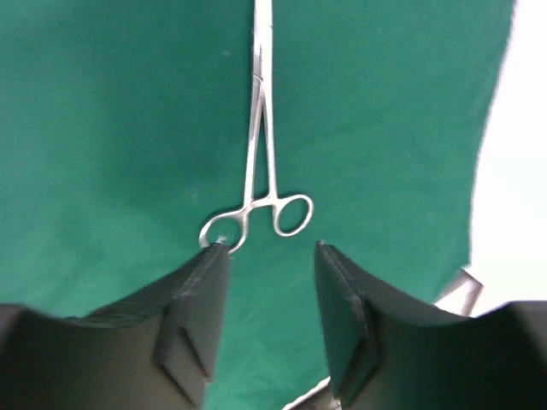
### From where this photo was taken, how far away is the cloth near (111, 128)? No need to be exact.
5 in

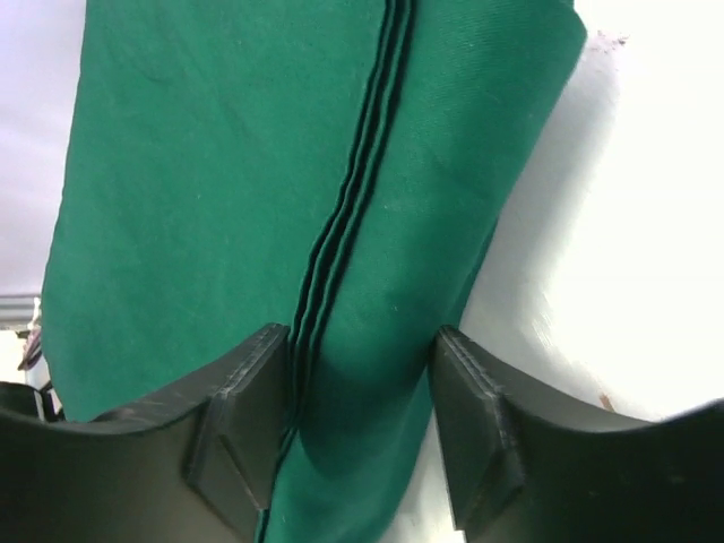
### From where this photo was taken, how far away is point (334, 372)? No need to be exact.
5 in

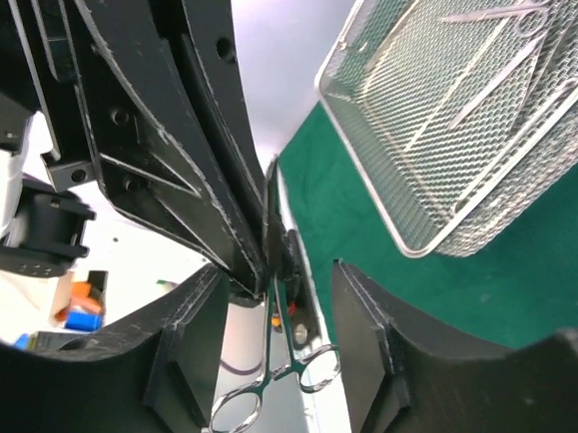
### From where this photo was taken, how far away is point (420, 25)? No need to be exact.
19 in

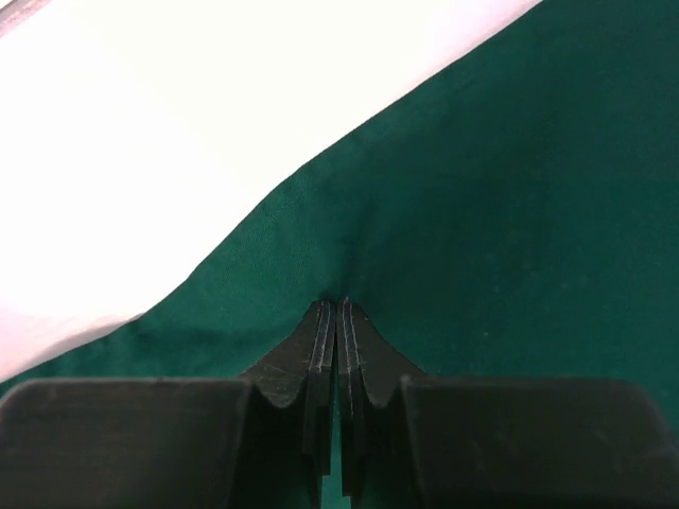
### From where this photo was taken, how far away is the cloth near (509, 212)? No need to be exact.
6 in

